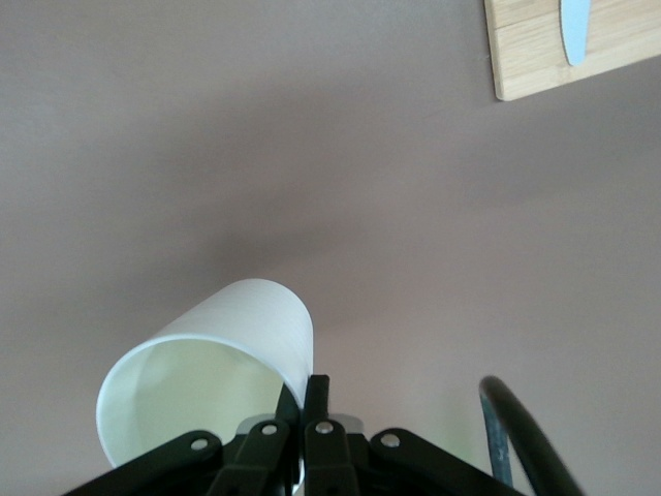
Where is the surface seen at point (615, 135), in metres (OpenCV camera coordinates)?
(0.250, -0.101, 0.350)

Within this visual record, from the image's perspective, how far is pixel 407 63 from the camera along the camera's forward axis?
1.057 feet

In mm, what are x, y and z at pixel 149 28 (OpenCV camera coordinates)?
(-143, -172, 308)

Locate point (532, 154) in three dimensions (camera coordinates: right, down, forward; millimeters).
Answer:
(180, -86, 358)

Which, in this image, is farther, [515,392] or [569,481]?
[515,392]

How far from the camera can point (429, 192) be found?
37.3 centimetres

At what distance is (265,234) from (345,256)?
82mm

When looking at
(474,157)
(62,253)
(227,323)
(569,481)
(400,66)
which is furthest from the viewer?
(62,253)

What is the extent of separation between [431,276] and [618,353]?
0.850ft

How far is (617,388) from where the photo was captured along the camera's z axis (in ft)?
1.621

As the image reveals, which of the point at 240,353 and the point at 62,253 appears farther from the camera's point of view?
the point at 62,253

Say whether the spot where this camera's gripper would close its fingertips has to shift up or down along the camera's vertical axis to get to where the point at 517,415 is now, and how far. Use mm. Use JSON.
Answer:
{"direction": "up", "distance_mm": 18}

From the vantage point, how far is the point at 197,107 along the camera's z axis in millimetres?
336

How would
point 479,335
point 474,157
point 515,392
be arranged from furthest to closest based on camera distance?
point 515,392 → point 479,335 → point 474,157

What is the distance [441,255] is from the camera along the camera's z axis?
1.327 ft

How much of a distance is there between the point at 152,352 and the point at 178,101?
0.793ft

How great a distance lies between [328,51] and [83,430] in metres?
0.549

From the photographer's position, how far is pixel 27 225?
38.3 centimetres

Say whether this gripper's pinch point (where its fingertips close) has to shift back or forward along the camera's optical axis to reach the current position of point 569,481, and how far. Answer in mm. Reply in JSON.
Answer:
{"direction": "back", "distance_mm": 86}

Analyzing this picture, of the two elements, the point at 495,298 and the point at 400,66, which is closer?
the point at 400,66

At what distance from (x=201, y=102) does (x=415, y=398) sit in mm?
410

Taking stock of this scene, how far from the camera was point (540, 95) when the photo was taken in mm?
334

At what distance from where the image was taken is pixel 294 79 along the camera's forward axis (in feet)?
1.072

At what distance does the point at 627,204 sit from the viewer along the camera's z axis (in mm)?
380

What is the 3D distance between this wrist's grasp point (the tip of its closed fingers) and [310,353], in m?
0.021

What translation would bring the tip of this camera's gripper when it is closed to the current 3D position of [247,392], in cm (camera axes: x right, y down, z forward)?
(-3.4, 1.5, 4.4)

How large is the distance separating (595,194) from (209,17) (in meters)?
0.373
